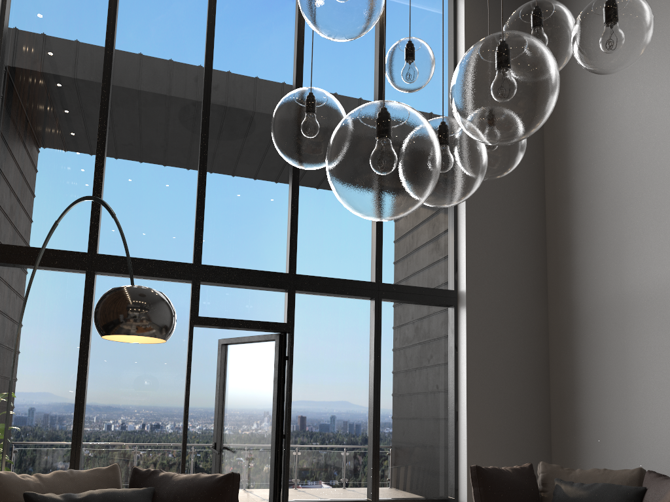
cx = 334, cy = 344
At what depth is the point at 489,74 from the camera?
120 cm

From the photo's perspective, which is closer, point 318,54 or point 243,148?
point 243,148

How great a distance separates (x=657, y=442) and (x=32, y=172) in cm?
556

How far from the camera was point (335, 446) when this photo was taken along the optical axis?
209 inches

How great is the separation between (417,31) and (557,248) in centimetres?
277

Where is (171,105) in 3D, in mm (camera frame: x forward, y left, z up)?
(5228, 1496, 2180)

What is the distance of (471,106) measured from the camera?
125 cm

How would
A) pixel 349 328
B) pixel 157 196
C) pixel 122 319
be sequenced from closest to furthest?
pixel 122 319, pixel 157 196, pixel 349 328

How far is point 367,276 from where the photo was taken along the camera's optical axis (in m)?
5.62

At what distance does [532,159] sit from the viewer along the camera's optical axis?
6.07 meters

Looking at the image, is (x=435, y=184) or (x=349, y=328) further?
(x=349, y=328)

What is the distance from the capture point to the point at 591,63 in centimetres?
142

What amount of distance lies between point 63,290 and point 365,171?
4.34 m

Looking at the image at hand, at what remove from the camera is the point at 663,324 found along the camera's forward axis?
455cm

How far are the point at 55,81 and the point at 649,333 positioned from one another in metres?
5.44

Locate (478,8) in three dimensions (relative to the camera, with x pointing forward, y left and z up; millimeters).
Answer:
(6087, -1527, 3568)

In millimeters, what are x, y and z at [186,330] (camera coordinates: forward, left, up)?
(5032, 1302, 121)

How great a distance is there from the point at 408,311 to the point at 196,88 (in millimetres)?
2904

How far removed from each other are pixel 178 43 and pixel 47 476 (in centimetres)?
414

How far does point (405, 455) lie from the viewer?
18.1 feet

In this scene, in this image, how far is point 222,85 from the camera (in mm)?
5402

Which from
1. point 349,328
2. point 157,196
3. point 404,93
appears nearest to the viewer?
point 157,196
